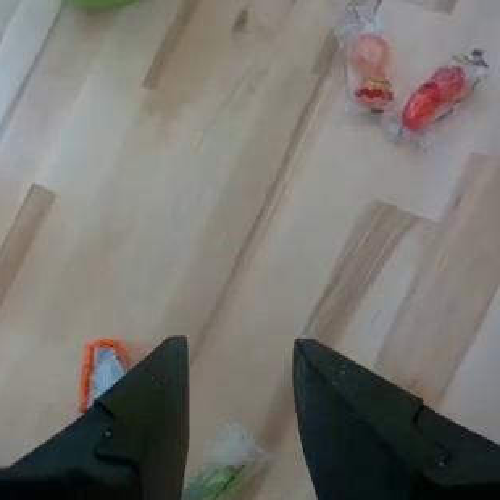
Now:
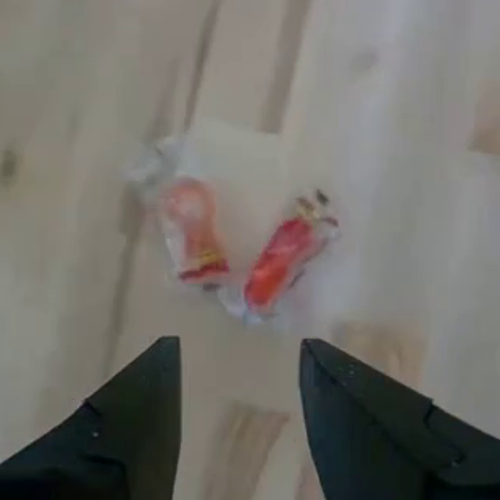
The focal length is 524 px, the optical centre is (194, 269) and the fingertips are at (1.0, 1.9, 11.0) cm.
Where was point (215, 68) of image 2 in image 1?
out of view
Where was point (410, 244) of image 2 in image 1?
out of view
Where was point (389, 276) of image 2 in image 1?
out of view
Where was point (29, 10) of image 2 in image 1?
out of view
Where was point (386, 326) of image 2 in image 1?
out of view
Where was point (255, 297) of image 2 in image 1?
[410, 121]
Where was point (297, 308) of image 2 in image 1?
[442, 137]
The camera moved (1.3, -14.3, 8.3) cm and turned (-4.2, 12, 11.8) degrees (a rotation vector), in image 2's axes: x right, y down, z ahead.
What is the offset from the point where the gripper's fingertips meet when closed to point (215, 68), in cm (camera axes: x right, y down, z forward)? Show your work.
Match in image 1: out of view, so can't triangulate
Depth by eye ≈ 25.3 cm
Right of the camera = (x - centre x) * depth / focal length = (215 - 194) * 25.3 / 524 = 1.0 cm
Down from the camera = (y - centre y) * depth / focal length = (68 - 269) * 25.3 / 524 = -9.7 cm
From the fingertips = (right, down, depth) - fingertips = (1.0, -9.7, 25.3) - (1.0, 1.9, 11.0) = (0.0, -11.6, 14.3) cm
If I closed now, would that point be between the fingertips? no
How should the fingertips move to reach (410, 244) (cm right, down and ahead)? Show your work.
Match in image 1: out of view, so can't triangulate
Depth by eye ≈ 24.3 cm
Right of the camera = (x - centre x) * depth / focal length = (410 - 194) * 24.3 / 524 = 10.0 cm
Down from the camera = (y - centre y) * depth / focal length = (244 - 269) * 24.3 / 524 = -1.2 cm
From the fingertips = (right, down, depth) - fingertips = (10.0, -1.2, 24.3) - (1.0, 1.9, 11.0) = (9.0, -3.1, 13.3) cm
If I closed now, would that point be between the fingertips? no
